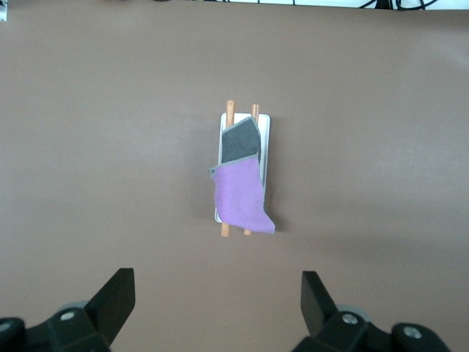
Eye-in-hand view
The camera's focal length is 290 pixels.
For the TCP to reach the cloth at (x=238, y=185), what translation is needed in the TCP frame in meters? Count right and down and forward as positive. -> +0.01, -0.02, +0.34
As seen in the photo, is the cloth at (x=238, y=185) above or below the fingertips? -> above
